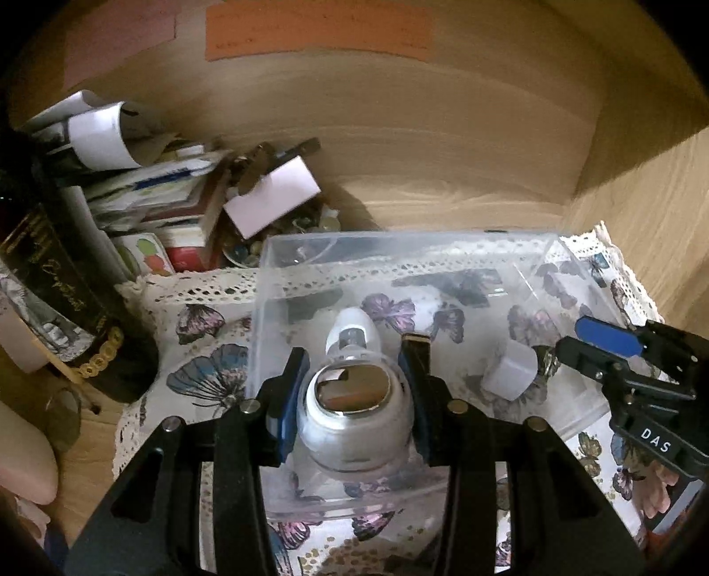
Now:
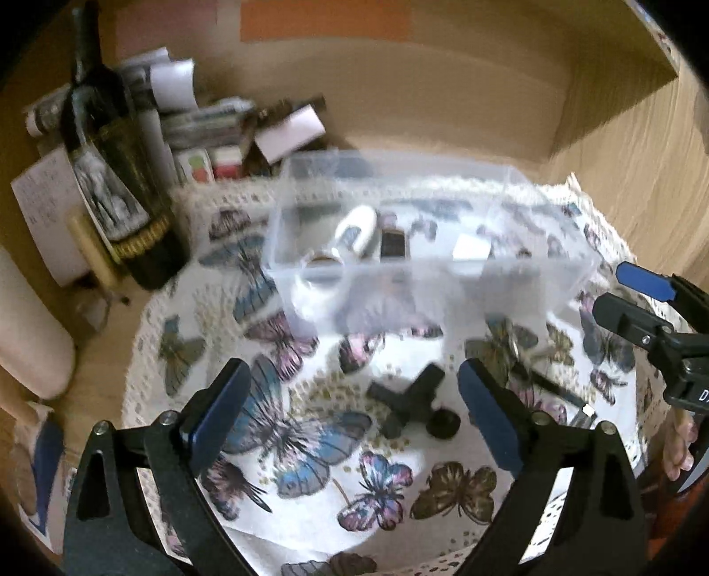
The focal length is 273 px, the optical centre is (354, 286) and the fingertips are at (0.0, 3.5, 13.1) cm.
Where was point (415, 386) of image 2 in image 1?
[437, 543]
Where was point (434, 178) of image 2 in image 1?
[456, 245]
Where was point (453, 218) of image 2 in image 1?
[481, 299]
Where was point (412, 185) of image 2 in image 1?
[431, 256]
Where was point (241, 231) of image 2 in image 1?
[215, 338]
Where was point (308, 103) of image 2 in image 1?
[295, 152]
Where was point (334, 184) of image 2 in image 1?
[333, 266]
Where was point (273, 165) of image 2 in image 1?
[252, 241]
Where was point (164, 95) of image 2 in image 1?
[90, 155]
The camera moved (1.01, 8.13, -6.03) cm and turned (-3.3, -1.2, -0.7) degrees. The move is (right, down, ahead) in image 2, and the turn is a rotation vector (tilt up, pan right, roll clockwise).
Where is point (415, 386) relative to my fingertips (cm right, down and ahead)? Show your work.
In image 1: (437, 543)
Lens distortion: too large to triangulate
Depth by eye: about 16.9 cm
Right of the camera: about 4.0 cm
Down from the camera: about 6.6 cm
From the fingertips = (right, down, depth) - fingertips = (4.0, 6.6, 16.9) - (0.0, 3.5, 13.1) = (4.0, 3.1, 3.8) cm
If I closed now, would that point be between the fingertips? no
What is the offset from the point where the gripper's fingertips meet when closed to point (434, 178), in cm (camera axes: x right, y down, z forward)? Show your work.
In image 1: (456, 245)
Lens distortion: too large to triangulate
Depth by eye: about 28.5 cm
Right of the camera: about 9.1 cm
Down from the camera: about -12.3 cm
From the fingertips = (right, down, depth) - fingertips = (9.1, -12.3, 28.5) - (0.0, 3.5, 13.1) = (9.1, -15.8, 15.4) cm
If I closed now, would that point be between the fingertips? no
